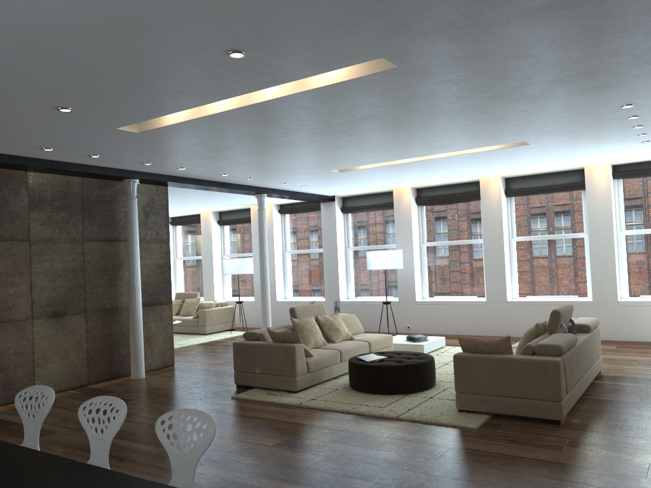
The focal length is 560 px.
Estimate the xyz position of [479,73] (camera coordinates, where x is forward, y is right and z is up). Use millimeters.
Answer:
(4439, 1209, 1344)

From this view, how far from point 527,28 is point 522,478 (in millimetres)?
3028

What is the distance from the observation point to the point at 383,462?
4.36 meters

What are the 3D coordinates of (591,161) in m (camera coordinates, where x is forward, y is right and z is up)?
(9.22, 4.35, 1.35)

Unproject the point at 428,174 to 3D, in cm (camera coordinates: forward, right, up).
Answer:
(981, 179, 121)

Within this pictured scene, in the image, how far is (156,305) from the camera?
8.83m

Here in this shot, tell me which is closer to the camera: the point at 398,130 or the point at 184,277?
the point at 398,130

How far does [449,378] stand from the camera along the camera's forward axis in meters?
7.12

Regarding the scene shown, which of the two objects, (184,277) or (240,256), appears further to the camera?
(184,277)

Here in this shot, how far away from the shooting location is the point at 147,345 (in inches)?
341

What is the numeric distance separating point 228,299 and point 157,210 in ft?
20.2

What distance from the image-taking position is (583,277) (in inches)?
396

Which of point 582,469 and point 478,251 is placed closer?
point 582,469

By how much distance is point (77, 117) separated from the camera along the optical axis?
5164mm

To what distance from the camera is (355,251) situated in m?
12.7

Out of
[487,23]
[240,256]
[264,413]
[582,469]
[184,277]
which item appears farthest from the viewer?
[184,277]

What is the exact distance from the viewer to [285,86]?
15.8 ft

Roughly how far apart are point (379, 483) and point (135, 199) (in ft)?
19.1

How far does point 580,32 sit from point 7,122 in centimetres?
489

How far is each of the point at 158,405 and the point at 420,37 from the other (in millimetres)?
4995

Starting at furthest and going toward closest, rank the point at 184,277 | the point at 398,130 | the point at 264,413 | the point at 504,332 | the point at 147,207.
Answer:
the point at 184,277 → the point at 504,332 → the point at 147,207 → the point at 398,130 → the point at 264,413

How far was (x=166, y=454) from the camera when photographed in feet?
15.7

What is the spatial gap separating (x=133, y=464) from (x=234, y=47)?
3.34m
